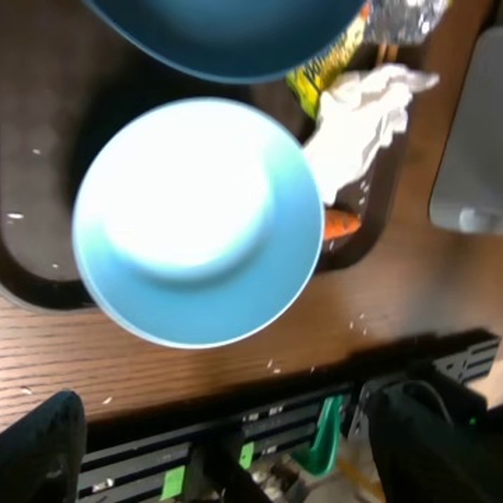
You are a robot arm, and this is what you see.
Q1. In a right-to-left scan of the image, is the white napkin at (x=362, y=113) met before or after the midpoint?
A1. Before

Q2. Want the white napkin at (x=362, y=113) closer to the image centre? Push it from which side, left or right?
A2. Right

